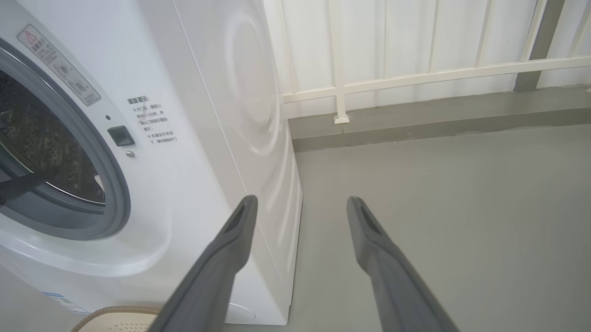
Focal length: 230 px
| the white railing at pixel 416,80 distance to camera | 1.02 meters |
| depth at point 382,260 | 0.07 meters |
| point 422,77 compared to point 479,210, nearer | point 479,210 |
